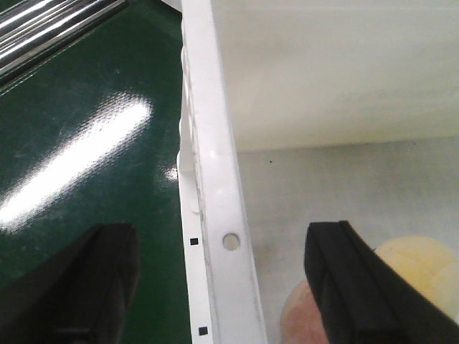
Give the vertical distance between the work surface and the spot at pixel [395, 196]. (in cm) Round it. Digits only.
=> 0
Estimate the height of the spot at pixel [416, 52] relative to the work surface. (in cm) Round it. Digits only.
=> 16
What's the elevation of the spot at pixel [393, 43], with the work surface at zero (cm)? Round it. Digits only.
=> 17
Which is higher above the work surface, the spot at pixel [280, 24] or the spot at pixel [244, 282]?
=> spot at pixel [244, 282]
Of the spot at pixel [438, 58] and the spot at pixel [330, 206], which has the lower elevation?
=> spot at pixel [330, 206]
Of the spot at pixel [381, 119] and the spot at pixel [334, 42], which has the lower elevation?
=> spot at pixel [381, 119]
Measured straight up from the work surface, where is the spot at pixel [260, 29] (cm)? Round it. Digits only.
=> 19
